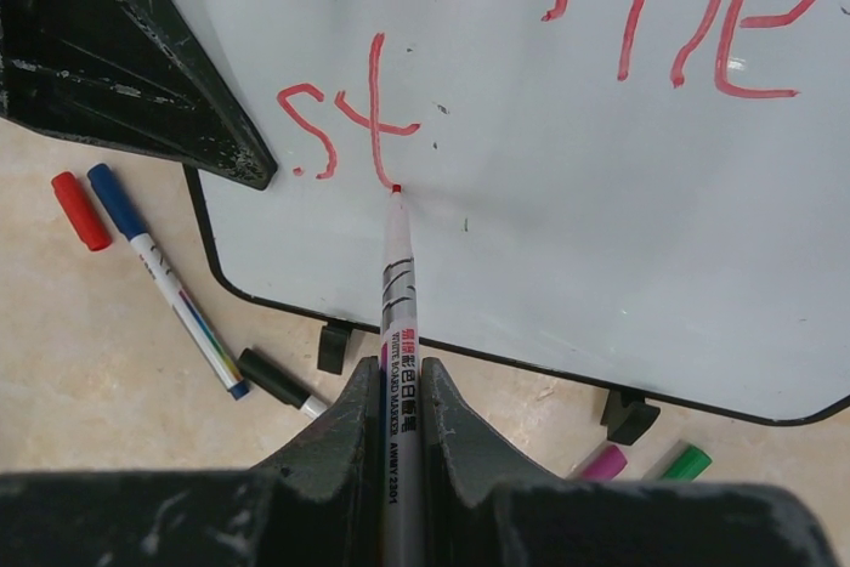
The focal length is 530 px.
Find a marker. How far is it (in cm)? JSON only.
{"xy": [107, 187], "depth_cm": 27.0}
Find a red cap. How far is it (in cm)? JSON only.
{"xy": [74, 203], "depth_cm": 27.1}
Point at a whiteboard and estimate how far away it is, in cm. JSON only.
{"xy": [675, 237], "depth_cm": 18.4}
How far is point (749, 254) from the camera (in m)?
0.18
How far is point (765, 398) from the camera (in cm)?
25.0
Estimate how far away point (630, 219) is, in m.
0.18
